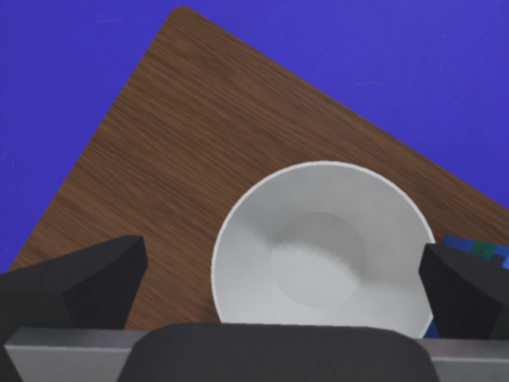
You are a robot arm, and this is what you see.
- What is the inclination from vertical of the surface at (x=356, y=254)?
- 90°
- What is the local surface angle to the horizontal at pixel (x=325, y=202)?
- 58°
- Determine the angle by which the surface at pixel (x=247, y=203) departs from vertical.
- 14°
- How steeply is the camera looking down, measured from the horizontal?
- 82°
